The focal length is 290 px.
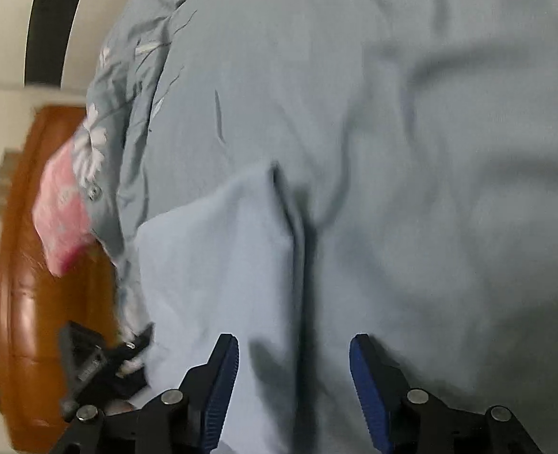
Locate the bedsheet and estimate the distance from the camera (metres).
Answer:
(484, 153), 0.073 metres

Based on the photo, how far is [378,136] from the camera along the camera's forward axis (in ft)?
0.348

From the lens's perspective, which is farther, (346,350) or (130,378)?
(130,378)

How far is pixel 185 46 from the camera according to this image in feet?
1.327

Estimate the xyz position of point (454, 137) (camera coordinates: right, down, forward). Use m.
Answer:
(0.057, -0.031, 0.081)

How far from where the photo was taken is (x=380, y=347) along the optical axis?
0.103 meters

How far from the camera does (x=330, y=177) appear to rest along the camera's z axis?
0.128 m

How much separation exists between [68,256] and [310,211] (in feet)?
2.475

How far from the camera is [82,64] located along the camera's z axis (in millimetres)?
1259

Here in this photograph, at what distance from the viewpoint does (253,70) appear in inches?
7.95

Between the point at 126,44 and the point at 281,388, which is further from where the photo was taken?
the point at 126,44

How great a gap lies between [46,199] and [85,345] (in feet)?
1.747

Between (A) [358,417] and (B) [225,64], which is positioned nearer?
(A) [358,417]

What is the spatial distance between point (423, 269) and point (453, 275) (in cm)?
1.2

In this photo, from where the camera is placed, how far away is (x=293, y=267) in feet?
0.447

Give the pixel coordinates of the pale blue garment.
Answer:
(217,282)

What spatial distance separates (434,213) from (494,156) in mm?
29

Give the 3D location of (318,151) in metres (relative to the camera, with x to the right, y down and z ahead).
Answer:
(0.018, -0.036, 0.134)

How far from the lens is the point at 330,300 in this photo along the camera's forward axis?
0.127 meters

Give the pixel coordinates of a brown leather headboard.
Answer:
(31, 296)

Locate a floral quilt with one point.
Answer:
(126, 129)
